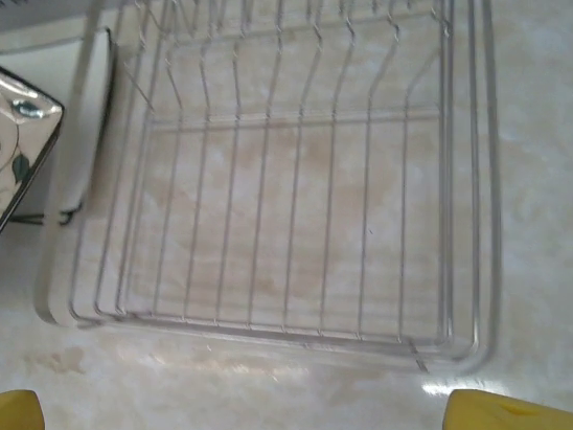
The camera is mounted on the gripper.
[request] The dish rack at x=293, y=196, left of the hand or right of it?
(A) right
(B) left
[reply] A
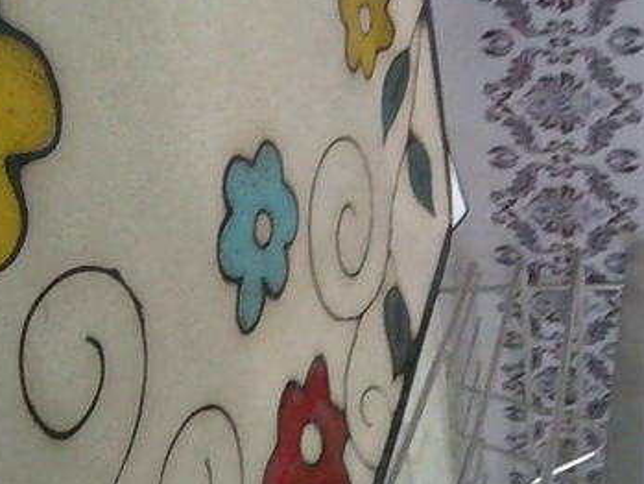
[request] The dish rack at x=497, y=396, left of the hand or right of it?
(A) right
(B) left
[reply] A
